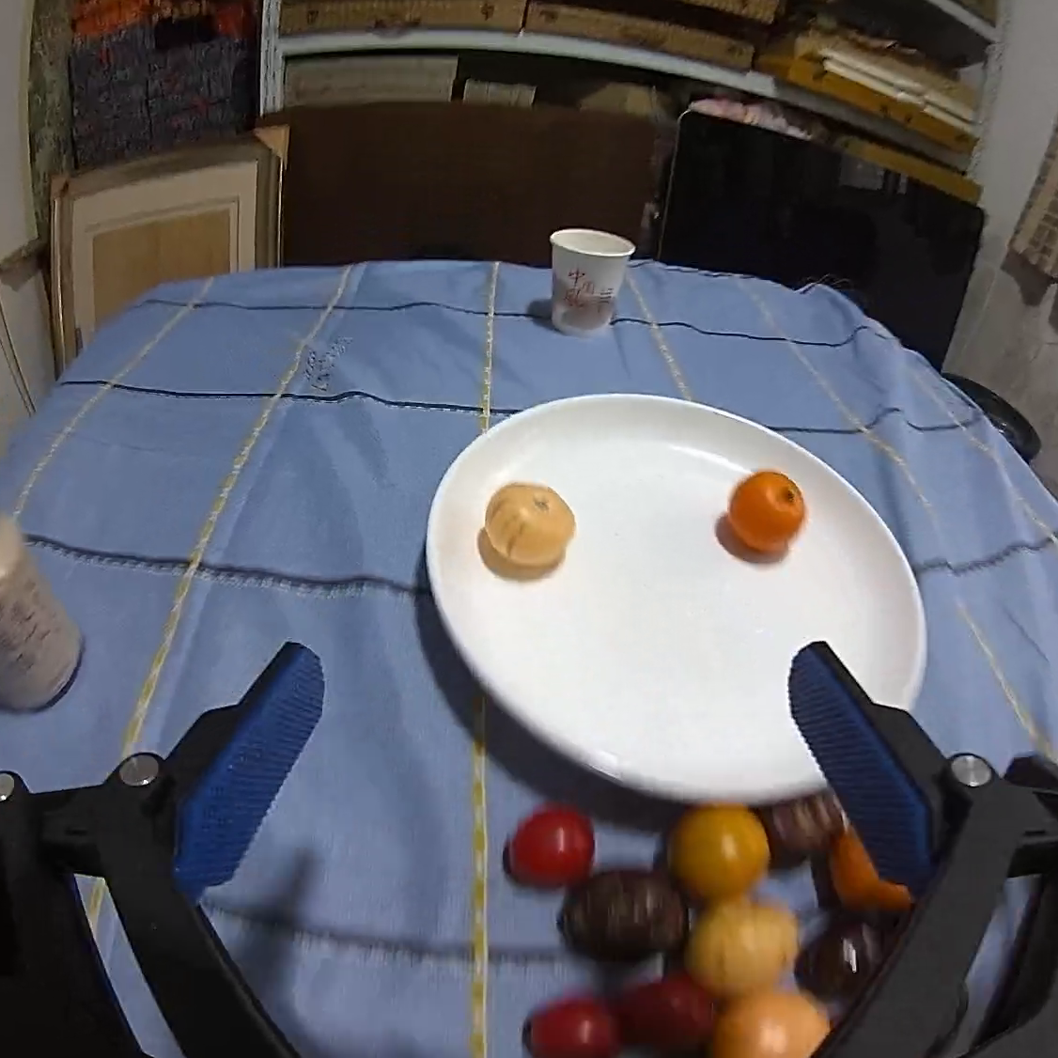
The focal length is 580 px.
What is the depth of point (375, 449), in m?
0.349
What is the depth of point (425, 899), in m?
0.166
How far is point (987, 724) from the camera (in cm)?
23.4
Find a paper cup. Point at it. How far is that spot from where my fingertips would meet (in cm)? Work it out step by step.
Where the fingertips would meet: pixel (553, 640), depth ~ 13.1 cm
Paper cup: pixel (586, 258), depth ~ 45.3 cm
Ahead = object depth - fingertip depth = 45.3 - 13.1 = 32.2 cm
Right of the fingertips ~ 2.7 cm
Down from the fingertips ~ -22.6 cm
Straight-line distance = sqrt(ahead**2 + right**2 + down**2) = sqrt(32.2**2 + 2.7**2 + (-22.6)**2) = 39.4 cm
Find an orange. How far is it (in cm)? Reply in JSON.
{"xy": [763, 504], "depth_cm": 29.5}
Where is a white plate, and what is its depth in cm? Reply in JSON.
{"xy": [648, 657], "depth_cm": 25.4}
